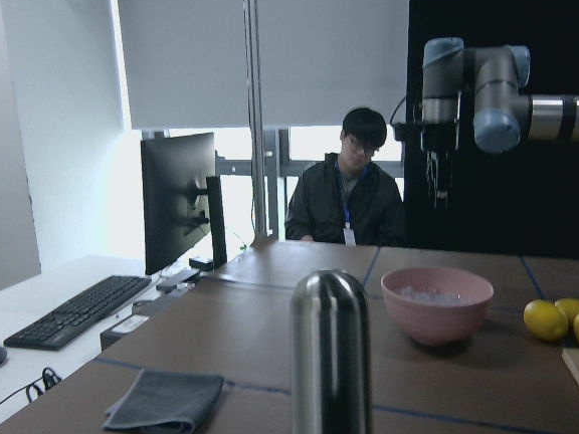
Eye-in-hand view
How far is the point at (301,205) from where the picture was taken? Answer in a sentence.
It's about 7 feet away.
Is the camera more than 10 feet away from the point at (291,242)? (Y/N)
N.
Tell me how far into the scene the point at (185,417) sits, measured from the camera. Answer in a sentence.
It's roughly 2 feet from the lens.
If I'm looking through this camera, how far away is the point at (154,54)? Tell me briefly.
9 feet or so.
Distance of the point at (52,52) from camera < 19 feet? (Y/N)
Y.
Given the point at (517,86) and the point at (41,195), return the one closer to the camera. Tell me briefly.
The point at (517,86), it seems.
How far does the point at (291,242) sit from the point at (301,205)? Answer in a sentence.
My estimate is 2 feet.
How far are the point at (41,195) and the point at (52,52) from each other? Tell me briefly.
Close to 2 feet.
